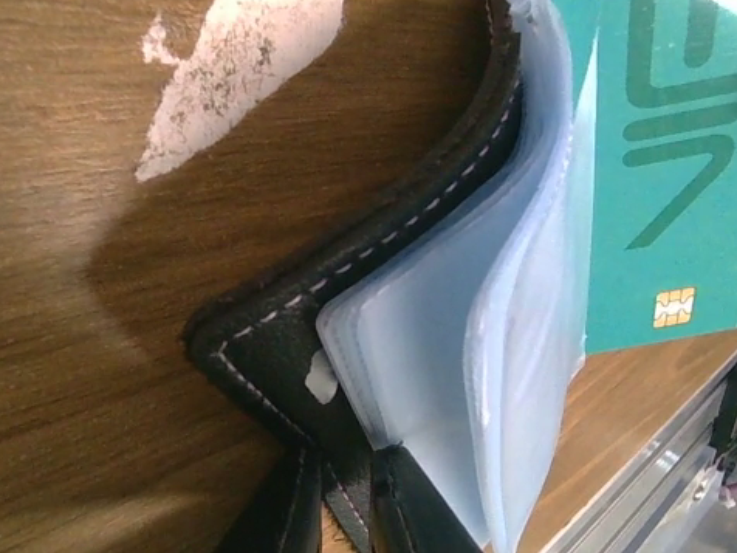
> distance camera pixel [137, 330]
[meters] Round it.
0.07 m
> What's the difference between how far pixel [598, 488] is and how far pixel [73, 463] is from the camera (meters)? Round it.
0.16 m
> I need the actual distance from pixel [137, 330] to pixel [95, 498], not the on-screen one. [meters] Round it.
0.02 m
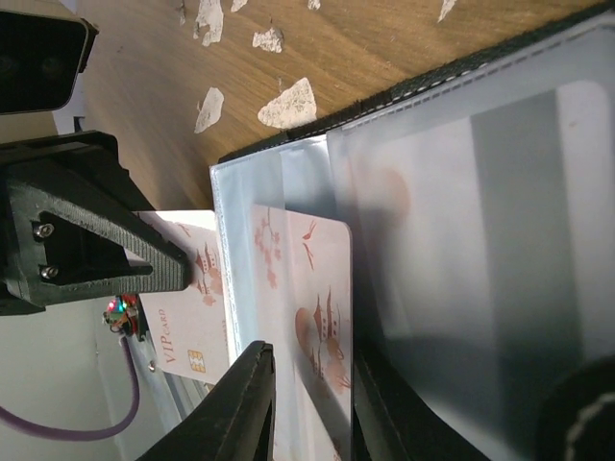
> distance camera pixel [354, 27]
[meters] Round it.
0.09 m
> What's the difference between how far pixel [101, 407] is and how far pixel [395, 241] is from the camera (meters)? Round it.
0.80 m
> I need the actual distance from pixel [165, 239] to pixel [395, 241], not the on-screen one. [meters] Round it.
0.11 m
